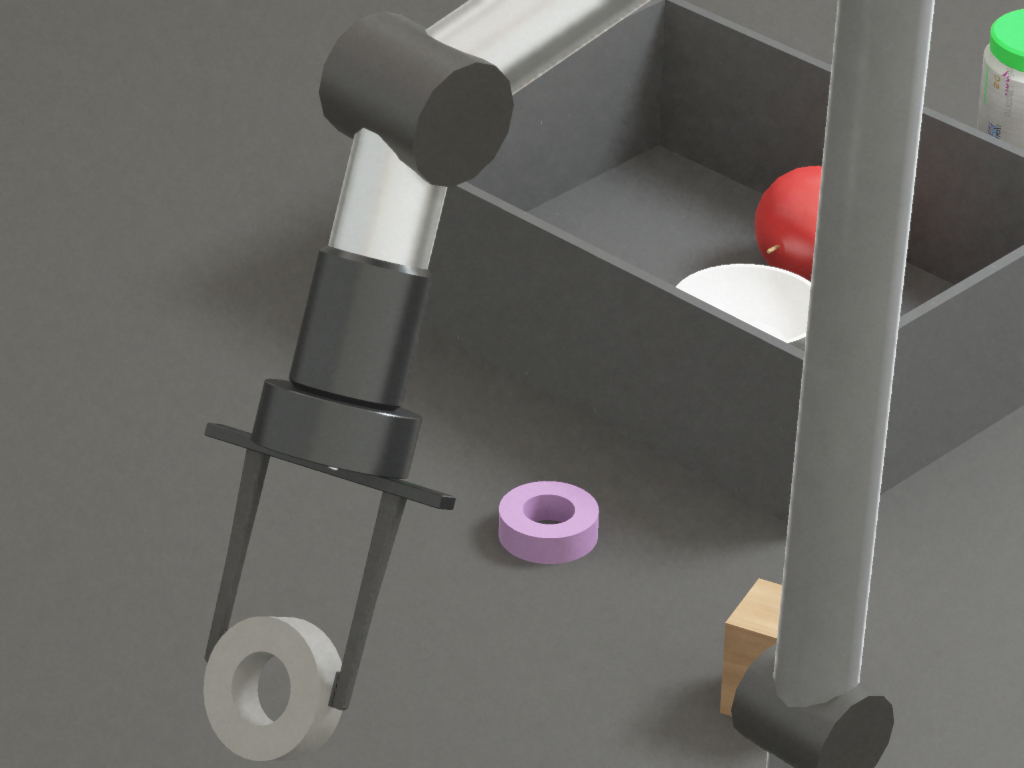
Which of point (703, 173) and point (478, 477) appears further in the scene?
point (703, 173)

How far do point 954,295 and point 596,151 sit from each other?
16.38 inches

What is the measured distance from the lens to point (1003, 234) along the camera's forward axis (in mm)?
2449

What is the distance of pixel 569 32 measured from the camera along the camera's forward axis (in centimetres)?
158.1

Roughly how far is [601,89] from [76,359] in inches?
16.97

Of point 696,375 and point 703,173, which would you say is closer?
point 696,375

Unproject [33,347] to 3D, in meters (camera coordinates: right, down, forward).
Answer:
(-0.314, -0.024, 2.418)

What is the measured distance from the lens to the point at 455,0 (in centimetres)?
284.8

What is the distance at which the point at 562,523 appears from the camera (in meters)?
2.226

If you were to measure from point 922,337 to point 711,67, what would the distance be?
1.312 feet

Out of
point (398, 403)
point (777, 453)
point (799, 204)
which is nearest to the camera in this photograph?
point (398, 403)

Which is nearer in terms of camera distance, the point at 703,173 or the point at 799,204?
the point at 799,204

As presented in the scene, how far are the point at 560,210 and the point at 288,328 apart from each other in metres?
0.239

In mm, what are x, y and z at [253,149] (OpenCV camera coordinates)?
(-185, -168, 2645)

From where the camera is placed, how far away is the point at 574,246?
230.6cm

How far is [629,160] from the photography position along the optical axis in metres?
2.635

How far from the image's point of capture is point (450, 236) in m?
2.390

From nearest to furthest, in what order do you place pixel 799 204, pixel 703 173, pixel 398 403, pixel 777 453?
1. pixel 398 403
2. pixel 777 453
3. pixel 799 204
4. pixel 703 173

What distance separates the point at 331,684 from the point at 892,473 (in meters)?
0.778

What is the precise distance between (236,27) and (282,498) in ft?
2.072

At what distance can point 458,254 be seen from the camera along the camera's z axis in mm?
2391

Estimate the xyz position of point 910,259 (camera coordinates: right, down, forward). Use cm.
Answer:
(27.2, -8.5, 251.9)

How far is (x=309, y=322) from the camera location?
1.578 meters
